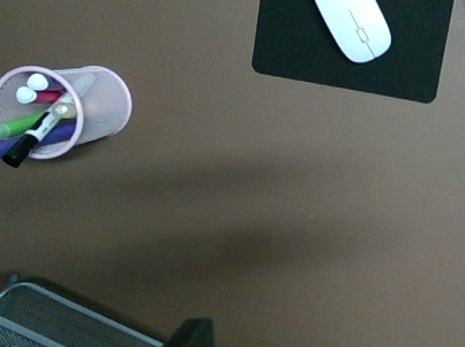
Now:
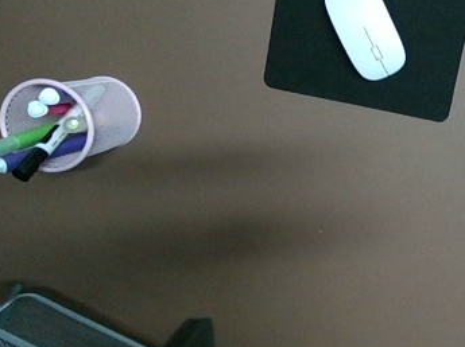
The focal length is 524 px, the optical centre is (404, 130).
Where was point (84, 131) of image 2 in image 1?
[73, 118]
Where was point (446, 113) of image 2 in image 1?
[433, 94]
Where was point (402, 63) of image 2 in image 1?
[388, 45]
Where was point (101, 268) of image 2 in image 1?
[96, 257]
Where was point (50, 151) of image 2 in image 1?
[40, 137]
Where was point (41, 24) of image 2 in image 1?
[30, 16]
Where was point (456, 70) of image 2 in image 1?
[442, 51]
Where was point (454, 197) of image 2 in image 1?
[444, 177]
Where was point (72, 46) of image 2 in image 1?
[62, 37]
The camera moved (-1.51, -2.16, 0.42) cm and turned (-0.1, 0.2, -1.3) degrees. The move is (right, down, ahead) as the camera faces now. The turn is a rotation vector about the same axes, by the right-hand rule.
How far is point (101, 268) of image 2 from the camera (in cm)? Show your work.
In image 1: (96, 257)
Lens distortion: small
With the camera's turn undone = (96, 257) rotated by (0.1, -0.2, 1.3) degrees = (91, 249)
Parallax in y = 249 − 268 = -19 px
Pixels from centre = 249 − 130 = 119 px
Depth = (focal length × move down − pixels from centre × move ahead) ÷ parallax = (524 × (-2.16) − 119 × 0.42) ÷ (-19) = (-1131.84 − 49.98) ÷ (-19) = -1181.82 ÷ (-19) = 62.2 cm
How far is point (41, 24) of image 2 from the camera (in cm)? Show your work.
In image 1: (30, 16)
Lens distortion: too large to triangulate
Depth by eye ≈ 56.7 cm
